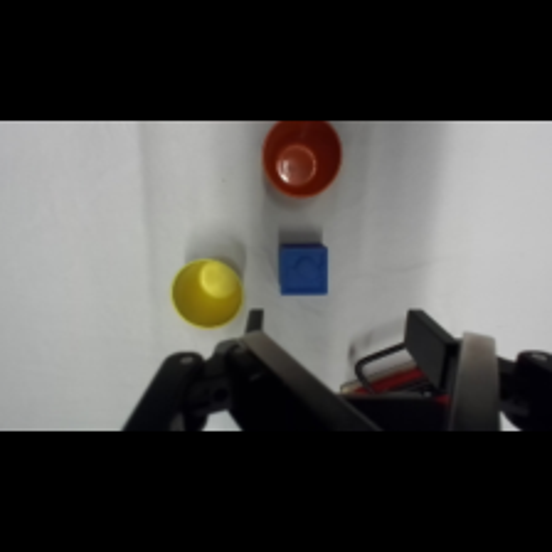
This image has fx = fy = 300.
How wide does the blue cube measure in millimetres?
57 millimetres

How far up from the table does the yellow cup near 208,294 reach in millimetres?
70 millimetres

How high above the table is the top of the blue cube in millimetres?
48 millimetres

